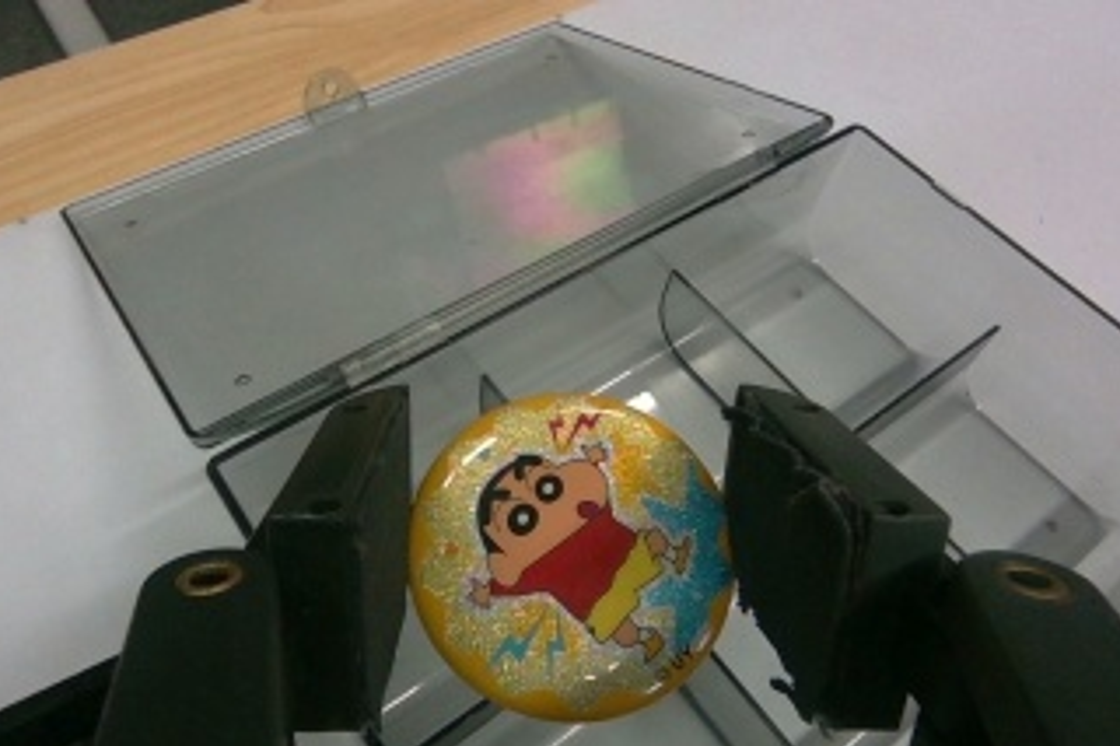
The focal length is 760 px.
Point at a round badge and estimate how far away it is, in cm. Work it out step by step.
Position in the image: (568, 572)
Edges: (570, 397), (570, 719)
Apparent size = 719 - 397 = 322 px
Physical size: about 3.8 cm
Distance from the camera = focal length * physical size / apparent size = 760 * 3.8 / 322 = 9.0 cm
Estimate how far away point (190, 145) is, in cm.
27.1
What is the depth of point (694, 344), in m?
0.20
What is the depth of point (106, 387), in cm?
19.6
